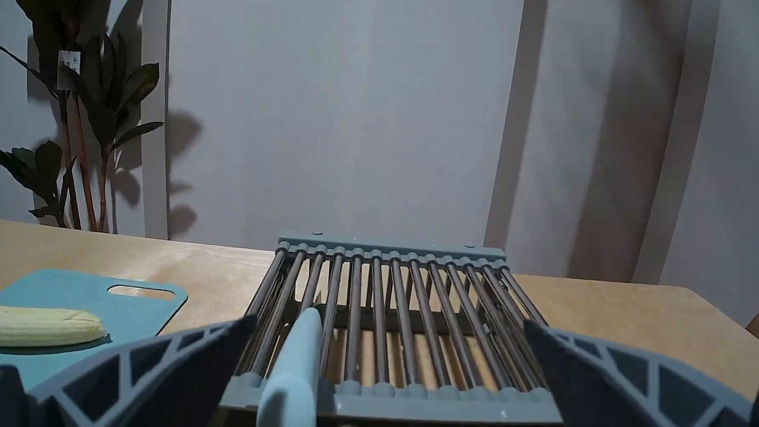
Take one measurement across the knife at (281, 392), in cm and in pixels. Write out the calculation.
Actual span: about 1.8 cm
Edge pixels: (262, 391), (317, 396)
Apparent span = sqrt((317 - 262)^2 + (396 - 391)^2) = 55 px
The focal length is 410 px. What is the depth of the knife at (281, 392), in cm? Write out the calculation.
Distance = focal length * actual span / apparent span = 410 * 1.8 / 55 = 13.4 cm
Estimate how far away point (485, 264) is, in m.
0.37
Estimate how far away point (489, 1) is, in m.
1.33
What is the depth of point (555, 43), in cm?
155.4
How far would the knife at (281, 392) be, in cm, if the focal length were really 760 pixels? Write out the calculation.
Distance = focal length * actual span / apparent span = 760 * 1.8 / 55 = 24.9 cm
